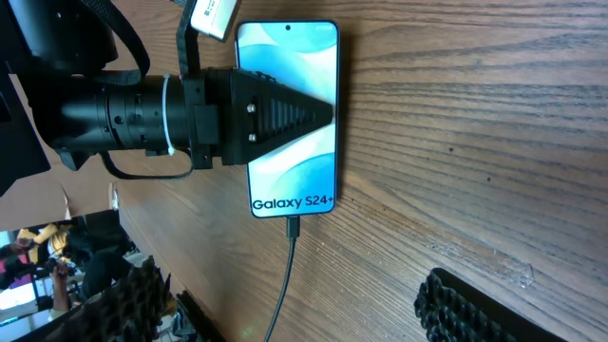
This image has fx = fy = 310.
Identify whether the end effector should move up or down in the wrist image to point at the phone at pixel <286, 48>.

up

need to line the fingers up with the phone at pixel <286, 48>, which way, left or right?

left

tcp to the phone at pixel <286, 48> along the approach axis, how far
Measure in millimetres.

175 mm

